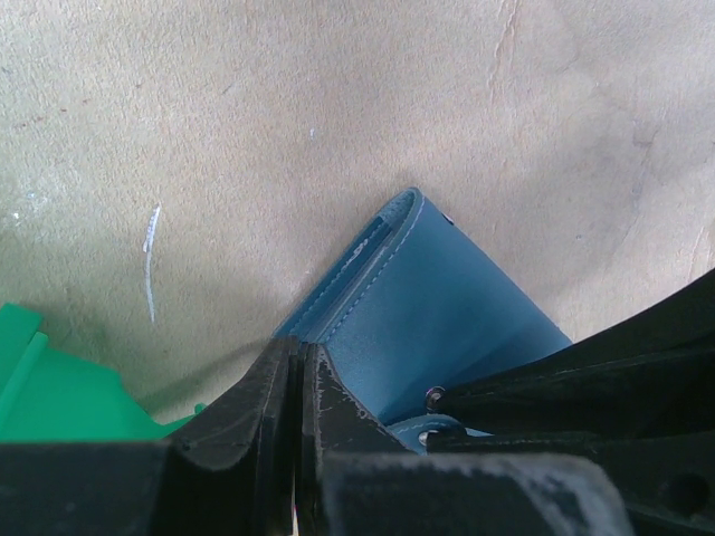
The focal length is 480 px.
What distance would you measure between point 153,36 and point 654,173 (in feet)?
0.688

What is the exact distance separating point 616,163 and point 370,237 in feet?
0.388

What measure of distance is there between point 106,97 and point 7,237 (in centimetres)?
4.7

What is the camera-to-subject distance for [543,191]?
197 millimetres

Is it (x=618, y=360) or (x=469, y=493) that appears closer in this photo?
(x=469, y=493)

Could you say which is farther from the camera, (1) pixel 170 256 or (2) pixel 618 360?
(1) pixel 170 256

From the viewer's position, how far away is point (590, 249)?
215 millimetres

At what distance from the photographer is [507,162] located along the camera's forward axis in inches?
7.37

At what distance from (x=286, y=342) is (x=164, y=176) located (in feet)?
0.199

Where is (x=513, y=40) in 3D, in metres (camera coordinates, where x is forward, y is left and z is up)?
(0.176, -0.056, 0.082)

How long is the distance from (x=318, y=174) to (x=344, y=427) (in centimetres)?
9.6

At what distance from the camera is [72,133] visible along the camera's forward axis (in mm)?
126

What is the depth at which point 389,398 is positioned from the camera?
0.166 metres

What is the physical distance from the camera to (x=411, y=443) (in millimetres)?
165

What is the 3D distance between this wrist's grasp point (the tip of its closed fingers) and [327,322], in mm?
13

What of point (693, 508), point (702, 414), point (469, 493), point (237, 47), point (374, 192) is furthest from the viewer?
point (374, 192)

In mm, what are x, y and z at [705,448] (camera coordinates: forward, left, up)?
(94, -65, -34)

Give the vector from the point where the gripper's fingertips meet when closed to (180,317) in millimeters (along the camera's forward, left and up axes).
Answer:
(2, 39, 10)

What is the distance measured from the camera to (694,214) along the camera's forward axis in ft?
0.778

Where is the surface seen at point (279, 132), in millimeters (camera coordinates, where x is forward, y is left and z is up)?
(150, 25, 43)

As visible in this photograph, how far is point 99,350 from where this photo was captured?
141mm

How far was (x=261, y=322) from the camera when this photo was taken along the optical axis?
16.1cm

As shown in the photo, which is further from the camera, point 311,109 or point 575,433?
point 311,109

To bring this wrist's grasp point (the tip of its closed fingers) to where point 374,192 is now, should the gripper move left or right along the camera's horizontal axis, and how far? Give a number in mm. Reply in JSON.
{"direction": "right", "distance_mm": 24}

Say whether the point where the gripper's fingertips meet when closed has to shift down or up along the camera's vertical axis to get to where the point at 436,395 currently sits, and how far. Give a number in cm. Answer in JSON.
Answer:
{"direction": "down", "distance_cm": 2.0}

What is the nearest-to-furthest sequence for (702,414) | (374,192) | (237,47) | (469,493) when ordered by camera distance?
(469,493) < (702,414) < (237,47) < (374,192)

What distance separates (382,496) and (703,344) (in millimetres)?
106
